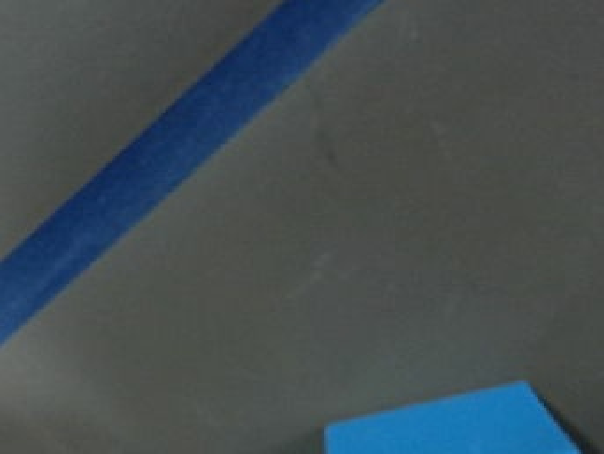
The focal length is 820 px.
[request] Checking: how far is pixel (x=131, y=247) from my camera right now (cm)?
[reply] roughly 14.7 centimetres
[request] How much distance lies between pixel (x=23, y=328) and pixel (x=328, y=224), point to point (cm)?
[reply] roughly 5.7 centimetres
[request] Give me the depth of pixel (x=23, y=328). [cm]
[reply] roughly 15.0 centimetres
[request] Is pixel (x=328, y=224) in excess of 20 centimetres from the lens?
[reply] no
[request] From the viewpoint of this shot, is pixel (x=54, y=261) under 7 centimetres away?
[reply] no
